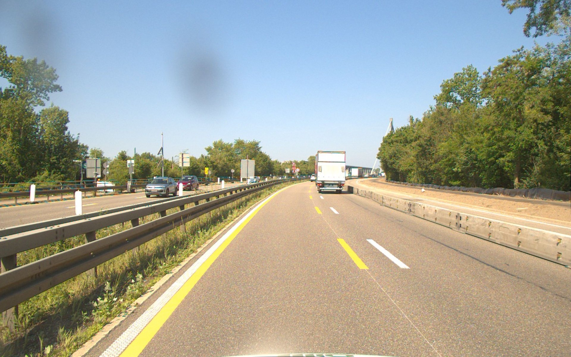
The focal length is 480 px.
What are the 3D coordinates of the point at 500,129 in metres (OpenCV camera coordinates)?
(14.59, -3.07, 33.35)

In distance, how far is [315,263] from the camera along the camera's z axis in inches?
330

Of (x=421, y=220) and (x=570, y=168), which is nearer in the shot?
(x=421, y=220)

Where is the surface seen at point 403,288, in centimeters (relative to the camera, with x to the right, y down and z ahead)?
(156, 148, 660)

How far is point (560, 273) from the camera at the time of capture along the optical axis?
7.72 metres

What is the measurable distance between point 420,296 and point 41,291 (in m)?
4.36

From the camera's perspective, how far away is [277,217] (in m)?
17.1

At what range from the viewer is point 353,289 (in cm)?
653

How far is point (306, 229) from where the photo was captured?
535 inches

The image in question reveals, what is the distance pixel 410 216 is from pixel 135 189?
1618 inches

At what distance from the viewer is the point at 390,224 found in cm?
1523

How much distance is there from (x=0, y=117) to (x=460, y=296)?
51544 mm

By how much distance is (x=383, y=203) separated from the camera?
25.9 meters

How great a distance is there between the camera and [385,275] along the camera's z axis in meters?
7.44

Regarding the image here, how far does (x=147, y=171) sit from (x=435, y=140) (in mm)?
39340

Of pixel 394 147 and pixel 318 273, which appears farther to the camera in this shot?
pixel 394 147

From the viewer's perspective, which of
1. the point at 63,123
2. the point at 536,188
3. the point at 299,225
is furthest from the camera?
the point at 63,123

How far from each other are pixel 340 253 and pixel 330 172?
29480 millimetres

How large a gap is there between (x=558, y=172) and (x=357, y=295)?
29100mm

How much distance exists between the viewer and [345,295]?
619cm

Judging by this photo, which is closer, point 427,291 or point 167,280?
point 427,291

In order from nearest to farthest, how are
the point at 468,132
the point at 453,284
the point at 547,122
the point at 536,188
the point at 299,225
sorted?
the point at 453,284
the point at 299,225
the point at 536,188
the point at 547,122
the point at 468,132

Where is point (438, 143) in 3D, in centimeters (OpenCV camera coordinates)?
(1606, -328, 5197)
